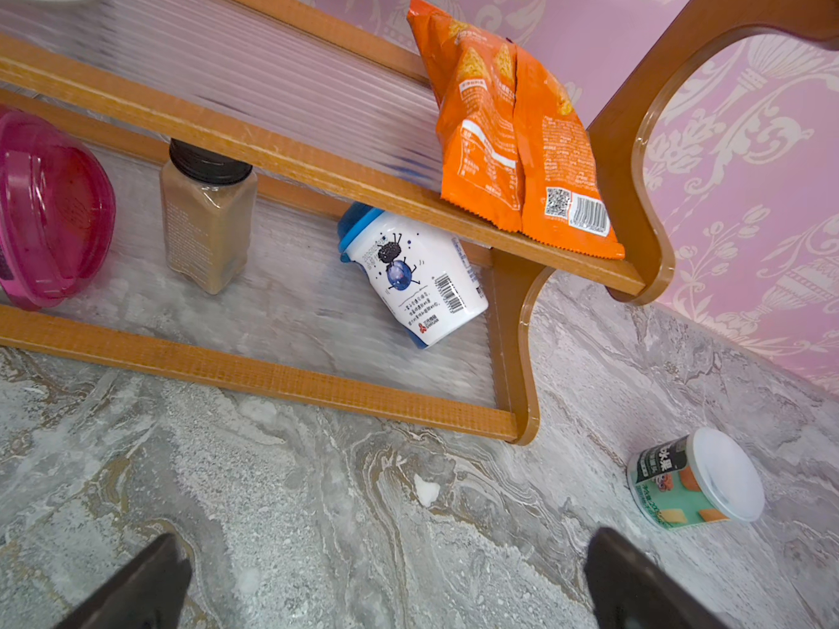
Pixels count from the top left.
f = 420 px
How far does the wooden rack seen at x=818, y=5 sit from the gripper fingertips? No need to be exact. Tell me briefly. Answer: 279 mm from the fingertips.
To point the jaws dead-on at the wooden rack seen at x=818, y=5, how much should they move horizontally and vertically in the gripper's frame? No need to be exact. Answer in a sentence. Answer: To line the gripper up with the wooden rack seen at x=818, y=5 in its own frame, it should move 193 mm right and 120 mm up.
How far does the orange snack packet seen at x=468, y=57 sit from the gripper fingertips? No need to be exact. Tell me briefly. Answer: 217 mm from the fingertips.
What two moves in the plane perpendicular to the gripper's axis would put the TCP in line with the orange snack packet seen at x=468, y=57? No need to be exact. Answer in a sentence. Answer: The gripper should go 42 mm right and 103 mm up.
